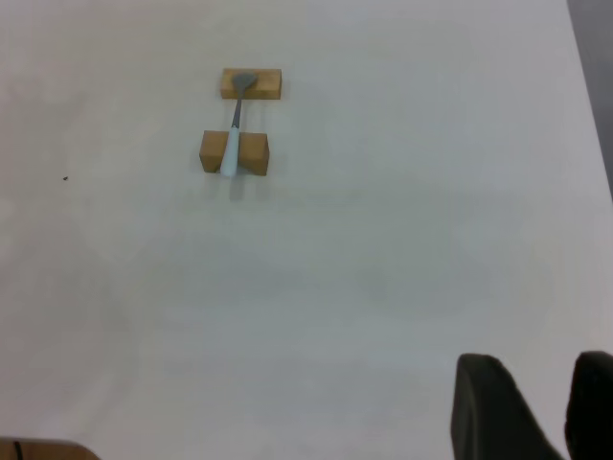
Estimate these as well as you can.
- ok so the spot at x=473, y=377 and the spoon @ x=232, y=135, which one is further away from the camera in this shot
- The spoon @ x=232, y=135 is the farther one.
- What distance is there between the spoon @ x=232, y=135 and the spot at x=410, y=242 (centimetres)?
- Close to 19 centimetres.
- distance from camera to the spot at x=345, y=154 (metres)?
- About 0.58 metres from the camera.
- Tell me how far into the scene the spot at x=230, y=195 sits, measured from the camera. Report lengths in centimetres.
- Looks like 56 centimetres.
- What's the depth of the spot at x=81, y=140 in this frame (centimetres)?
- I'd estimate 60 centimetres.
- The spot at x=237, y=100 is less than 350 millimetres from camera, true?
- no
